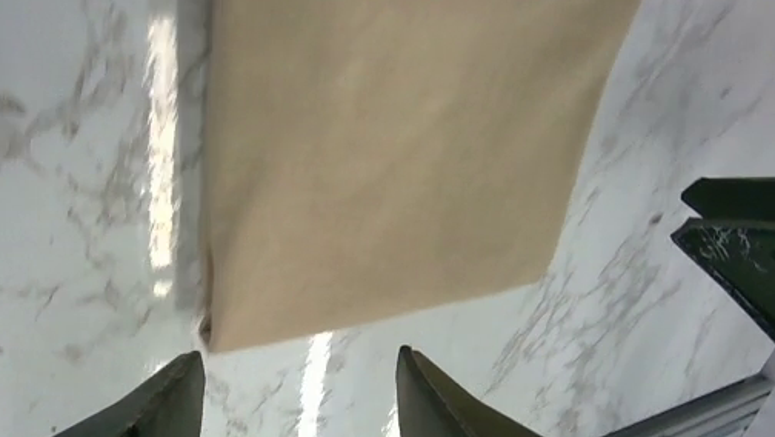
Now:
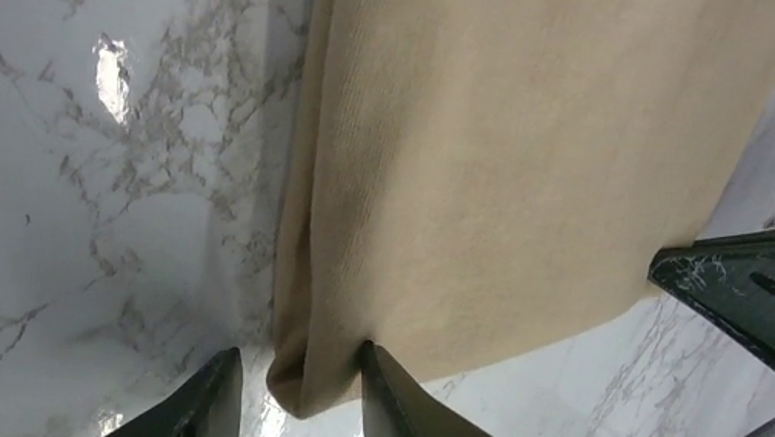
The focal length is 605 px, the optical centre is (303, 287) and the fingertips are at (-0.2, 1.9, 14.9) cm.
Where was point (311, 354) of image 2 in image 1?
[215, 317]
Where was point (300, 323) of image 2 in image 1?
[216, 296]
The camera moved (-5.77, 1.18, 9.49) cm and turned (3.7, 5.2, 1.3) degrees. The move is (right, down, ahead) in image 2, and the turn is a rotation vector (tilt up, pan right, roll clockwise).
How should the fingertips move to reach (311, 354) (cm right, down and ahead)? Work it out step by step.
Same point in image 1: (215, 317)
Lens distortion: small
Without the rotation = (215, 317) rotated by (-3.7, -5.2, -1.3) degrees = (159, 360)
Parallax in x = 159 − 311 = -152 px
Pixels from centre = 159 − 303 = -144 px
Depth = (focal length × move right − pixels from centre × move ahead) ÷ parallax = (605 × (-5.77) − (-144) × 9.49) ÷ (-152) = (-3490.85 − (-1366.56)) ÷ (-152) = -2124.29 ÷ (-152) = 14.0 cm
Right of the camera = (x − centre x) × depth ÷ focal length = (311 − 303) × 14.0 ÷ 605 = 0.2 cm
Down from the camera = (y − centre y) × depth ÷ focal length = (354 − 287) × 14.0 ÷ 605 = 1.6 cm
From the fingertips = (right, down, depth) − fingertips = (0.2, 1.6, 14.0) − (-0.2, 1.9, 14.9) = (0.4, -0.3, -0.9) cm
Would closing now pinch that exact spot? yes
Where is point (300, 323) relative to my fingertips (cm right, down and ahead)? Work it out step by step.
Same point in image 1: (216, 296)
Lens distortion: small
Without the rotation = (216, 296) rotated by (-3.7, -5.2, -1.3) degrees = (159, 338)
Parallax in x = 159 − 300 = -141 px
Pixels from centre = 159 − 303 = -144 px
Depth = (focal length × move right − pixels from centre × move ahead) ÷ parallax = (605 × (-5.77) − (-144) × 9.49) ÷ (-141) = (-3490.85 − (-1366.56)) ÷ (-141) = -2124.29 ÷ (-141) = 15.1 cm
Right of the camera = (x − centre x) × depth ÷ focal length = (300 − 303) × 15.1 ÷ 605 = -0.1 cm
Down from the camera = (y − centre y) × depth ÷ focal length = (323 − 287) × 15.1 ÷ 605 = 0.9 cm
From the fingertips = (right, down, depth) − fingertips = (-0.1, 0.9, 15.1) − (-0.2, 1.9, 14.9) = (0.1, -1.0, 0.2) cm
Would closing now pinch that exact spot? maybe
